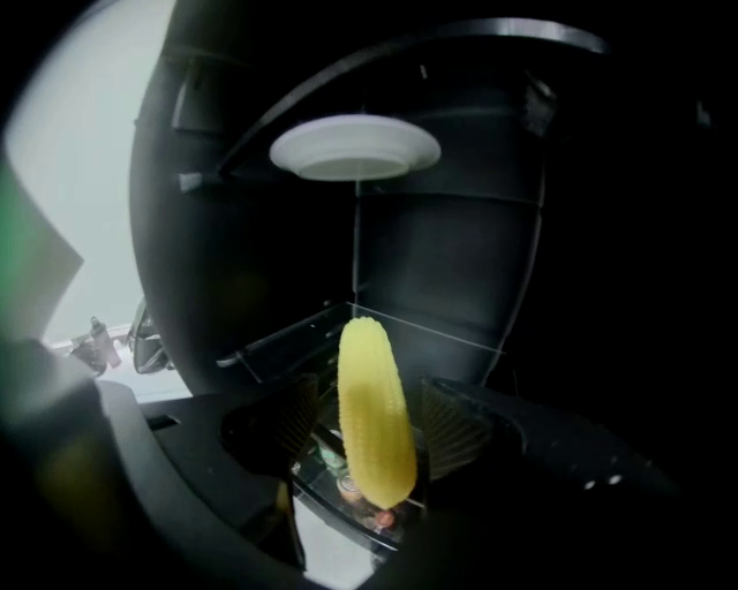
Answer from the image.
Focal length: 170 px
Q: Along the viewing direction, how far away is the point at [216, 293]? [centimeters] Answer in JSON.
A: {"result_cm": 15.7}
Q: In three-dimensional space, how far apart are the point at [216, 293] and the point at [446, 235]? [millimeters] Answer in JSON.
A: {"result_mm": 304}
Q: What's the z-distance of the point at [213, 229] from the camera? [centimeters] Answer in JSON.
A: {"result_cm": 14.0}
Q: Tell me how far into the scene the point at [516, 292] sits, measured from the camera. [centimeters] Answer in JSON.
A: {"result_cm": 19.2}
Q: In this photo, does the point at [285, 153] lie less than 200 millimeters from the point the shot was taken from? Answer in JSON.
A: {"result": true}
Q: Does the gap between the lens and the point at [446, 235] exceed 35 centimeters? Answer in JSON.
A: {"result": false}
